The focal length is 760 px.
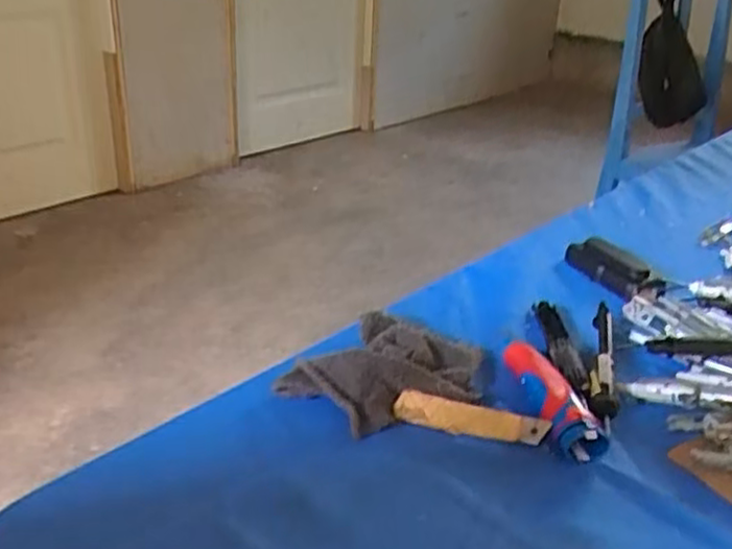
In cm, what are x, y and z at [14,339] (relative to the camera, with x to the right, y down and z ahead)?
(-80.3, 14.9, 179.9)

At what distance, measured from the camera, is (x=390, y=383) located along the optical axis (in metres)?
0.560

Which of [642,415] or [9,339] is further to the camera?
[9,339]

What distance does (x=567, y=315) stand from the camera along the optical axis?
68.7cm

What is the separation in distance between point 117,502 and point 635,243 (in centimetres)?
60.8

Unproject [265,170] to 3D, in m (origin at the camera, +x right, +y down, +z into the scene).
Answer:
(-0.359, -0.374, 2.778)

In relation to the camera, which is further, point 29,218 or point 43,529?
point 29,218

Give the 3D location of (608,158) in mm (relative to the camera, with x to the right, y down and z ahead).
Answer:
(552, -265, 1714)

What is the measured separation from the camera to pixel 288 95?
2.818 metres

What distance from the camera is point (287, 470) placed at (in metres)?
0.511

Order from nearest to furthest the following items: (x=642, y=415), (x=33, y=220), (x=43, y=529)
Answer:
(x=43, y=529) → (x=642, y=415) → (x=33, y=220)

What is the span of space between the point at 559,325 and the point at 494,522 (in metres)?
0.238

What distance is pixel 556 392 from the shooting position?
1.777 feet

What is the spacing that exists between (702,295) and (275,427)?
0.426 metres

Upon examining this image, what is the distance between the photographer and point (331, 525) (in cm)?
46.2

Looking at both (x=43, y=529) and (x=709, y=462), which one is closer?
(x=43, y=529)

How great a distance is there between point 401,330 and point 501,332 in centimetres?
9.2

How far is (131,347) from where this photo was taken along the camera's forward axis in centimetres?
176.7

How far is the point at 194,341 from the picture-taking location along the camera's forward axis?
183.0cm

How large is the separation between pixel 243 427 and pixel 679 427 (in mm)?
315

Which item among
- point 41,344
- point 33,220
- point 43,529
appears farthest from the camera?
point 33,220

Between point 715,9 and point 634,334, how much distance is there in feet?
4.460

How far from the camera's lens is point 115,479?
1.650ft
